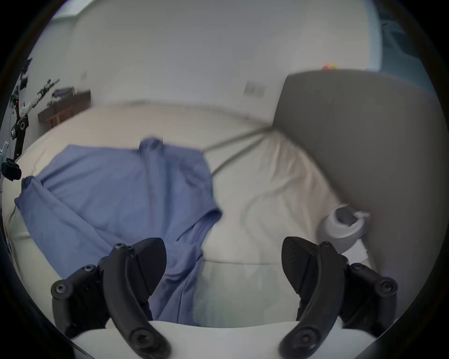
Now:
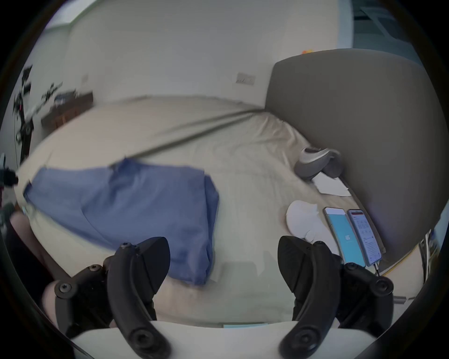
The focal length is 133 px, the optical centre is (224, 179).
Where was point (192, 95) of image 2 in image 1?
[194, 103]
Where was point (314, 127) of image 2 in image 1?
[336, 163]
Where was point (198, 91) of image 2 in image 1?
[200, 99]
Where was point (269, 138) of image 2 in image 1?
[286, 177]
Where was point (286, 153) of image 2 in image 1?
[307, 206]
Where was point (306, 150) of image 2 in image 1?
[336, 215]
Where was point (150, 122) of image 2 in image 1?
[135, 144]
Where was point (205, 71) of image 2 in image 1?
[210, 77]
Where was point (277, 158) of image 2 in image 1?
[298, 220]
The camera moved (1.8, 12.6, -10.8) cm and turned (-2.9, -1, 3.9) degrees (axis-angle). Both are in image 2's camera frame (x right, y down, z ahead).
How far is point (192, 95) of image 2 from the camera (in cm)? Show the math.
In image 1: (194, 103)
Lens distortion: too large to triangulate
Estimated depth ≈ 115.5 cm
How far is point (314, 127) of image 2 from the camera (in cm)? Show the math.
In image 1: (336, 163)
Lens distortion: too large to triangulate
Estimated depth ≈ 47.5 cm
